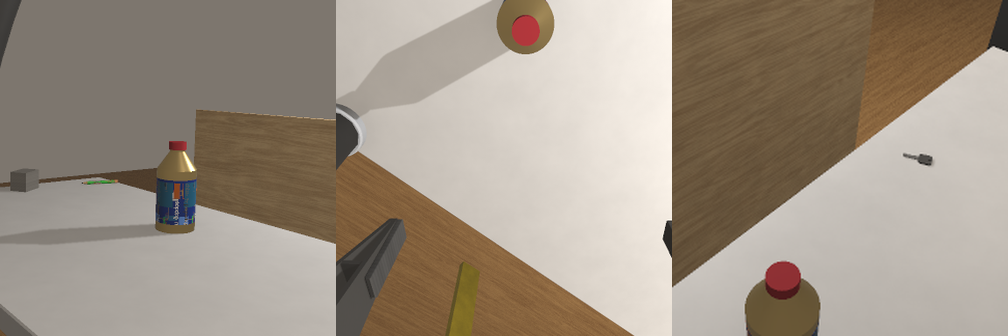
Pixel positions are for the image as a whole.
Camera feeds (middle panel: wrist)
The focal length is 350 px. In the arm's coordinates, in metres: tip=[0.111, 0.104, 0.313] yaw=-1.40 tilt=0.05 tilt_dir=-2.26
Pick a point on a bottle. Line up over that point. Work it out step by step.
Bottle: pixel (525, 24)
Spot straight below the gripper: (526, 48)
Gap right in the image: about -0.002 m
Gap up in the image: about 0.032 m
Image right, in the arm's axes = (cos(yaw), sin(yaw)) = (cos(-1.40), sin(-1.40)) = (0.170, -0.985)
Image up, in the arm's axes = (-sin(yaw), cos(yaw)) = (0.985, 0.170)
Move = gap right * image right + gap up * image up = -0.002 * (0.170, -0.985) + 0.032 * (0.985, 0.170) = (0.031, 0.007) m
New position = tip + move = (0.111, 0.104) + (0.031, 0.007) = (0.142, 0.111) m
Length of the move = sqrt(0.031^2 + 0.007^2) = 0.032 m
Lined up before the move (within 0.02 m)? 0.032 >= 0.02, so no
